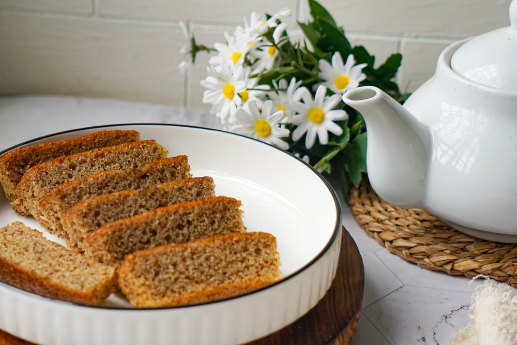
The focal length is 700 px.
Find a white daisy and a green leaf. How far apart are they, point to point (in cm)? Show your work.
White daisy: pixel (317, 116), depth ≈ 54.5 cm
Green leaf: pixel (356, 158), depth ≈ 55.7 cm
Gap across the image ≈ 4.6 cm
Depth gap = 55.7 - 54.5 = 1.2 cm
Straight-line distance = √(gap across the image² + depth gap²) = √(4.6² + 1.2²) = 4.8 cm
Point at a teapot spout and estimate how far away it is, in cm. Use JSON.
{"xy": [393, 147], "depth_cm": 45.6}
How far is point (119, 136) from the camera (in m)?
0.525
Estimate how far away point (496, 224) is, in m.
0.454
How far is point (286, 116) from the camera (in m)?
0.554
